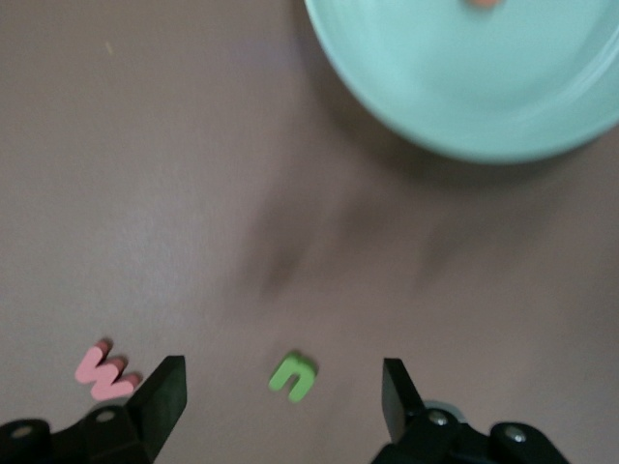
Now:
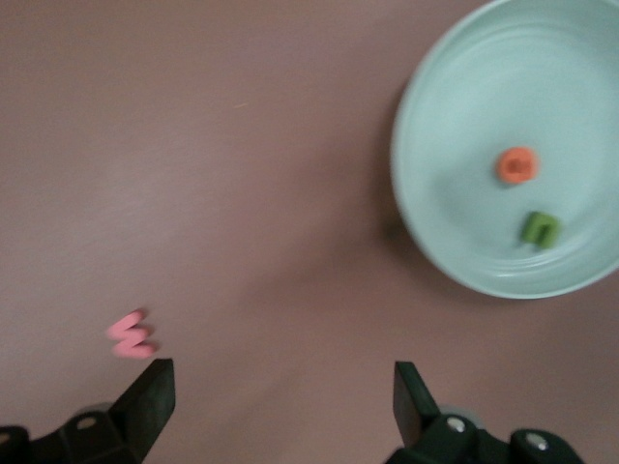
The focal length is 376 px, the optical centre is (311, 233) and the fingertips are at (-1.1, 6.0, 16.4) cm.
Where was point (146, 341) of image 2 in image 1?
[124, 375]
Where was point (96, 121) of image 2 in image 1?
out of view
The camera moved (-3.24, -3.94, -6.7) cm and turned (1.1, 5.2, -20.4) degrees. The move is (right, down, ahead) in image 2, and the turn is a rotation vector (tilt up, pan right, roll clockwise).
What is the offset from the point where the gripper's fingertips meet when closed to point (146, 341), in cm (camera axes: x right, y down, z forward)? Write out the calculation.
Match in image 1: (124, 375)
Lens distortion: small
Without the rotation = (124, 375) rotated by (-1.1, -5.2, 20.4) degrees = (36, 306)
Disparity in x = 36 - 146 = -110 px
Pixels from centre = 36 - 311 = -275 px
Depth = (focal length * move right - pixels from centre * move ahead) / disparity = (376 * (-3.24) - (-275) * (-6.7)) / (-110) = (-1218.24 - 1842.5) / (-110) = -3060.74 / (-110) = 27.8 cm
Right of the camera ~ -12.4 cm
Down from the camera ~ 8.1 cm
From the fingertips = (right, down, depth) - fingertips = (-12.4, 8.1, 27.8) - (-1.1, 6.0, 16.4) = (-11.3, 2.1, 11.4) cm
Is that point where the fingertips would close? no
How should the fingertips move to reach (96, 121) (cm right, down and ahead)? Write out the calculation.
Match in image 1: out of view, so can't triangulate
Depth by eye ~ 25.2 cm
Right of the camera ~ -14.6 cm
Down from the camera ~ -7.6 cm
From the fingertips = (right, down, depth) - fingertips = (-14.6, -7.6, 25.2) - (-1.1, 6.0, 16.4) = (-13.5, -13.6, 8.8) cm
Is that point where the fingertips would close? no
